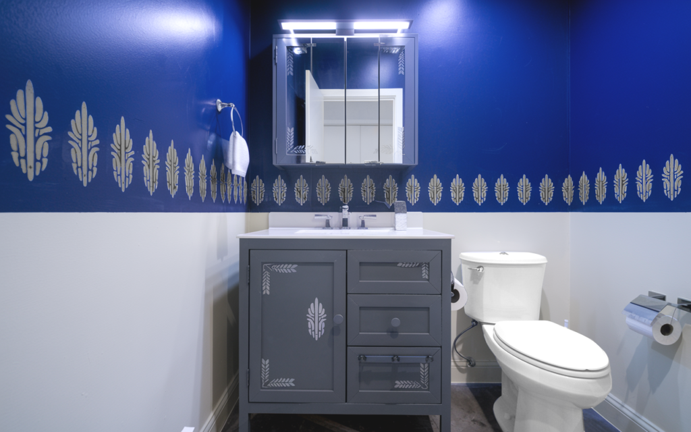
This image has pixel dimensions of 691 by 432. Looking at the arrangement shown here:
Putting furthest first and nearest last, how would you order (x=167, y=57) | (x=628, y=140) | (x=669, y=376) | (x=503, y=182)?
(x=503, y=182), (x=628, y=140), (x=669, y=376), (x=167, y=57)

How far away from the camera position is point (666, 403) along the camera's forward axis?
119 cm

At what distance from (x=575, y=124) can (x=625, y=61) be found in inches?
15.5

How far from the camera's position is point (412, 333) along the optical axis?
123 cm

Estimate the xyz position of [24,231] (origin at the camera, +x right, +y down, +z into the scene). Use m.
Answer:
(-0.56, 0.03, 0.52)

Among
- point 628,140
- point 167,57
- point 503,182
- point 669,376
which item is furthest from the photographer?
point 503,182

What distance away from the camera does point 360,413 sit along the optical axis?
1.22m

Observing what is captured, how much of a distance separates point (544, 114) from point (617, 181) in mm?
574

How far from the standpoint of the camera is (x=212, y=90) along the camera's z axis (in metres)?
1.29

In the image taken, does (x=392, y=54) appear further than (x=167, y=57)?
Yes

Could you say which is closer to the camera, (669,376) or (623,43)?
(669,376)

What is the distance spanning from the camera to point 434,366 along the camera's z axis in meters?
1.23

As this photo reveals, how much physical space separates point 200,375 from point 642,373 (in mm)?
1887

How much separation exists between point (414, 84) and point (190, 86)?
3.78ft

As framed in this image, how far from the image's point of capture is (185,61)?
106 cm

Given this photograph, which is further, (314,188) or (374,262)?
(314,188)

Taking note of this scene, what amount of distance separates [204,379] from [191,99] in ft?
3.68

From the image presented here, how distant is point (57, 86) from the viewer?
58 centimetres

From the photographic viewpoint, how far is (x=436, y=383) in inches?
48.8

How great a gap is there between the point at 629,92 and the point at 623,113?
0.29 feet

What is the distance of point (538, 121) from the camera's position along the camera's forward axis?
1.80 metres

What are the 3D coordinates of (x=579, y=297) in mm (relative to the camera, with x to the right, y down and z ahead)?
(1345, 468, 1701)

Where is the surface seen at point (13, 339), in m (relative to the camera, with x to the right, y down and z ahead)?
(-0.56, 0.21, 0.50)
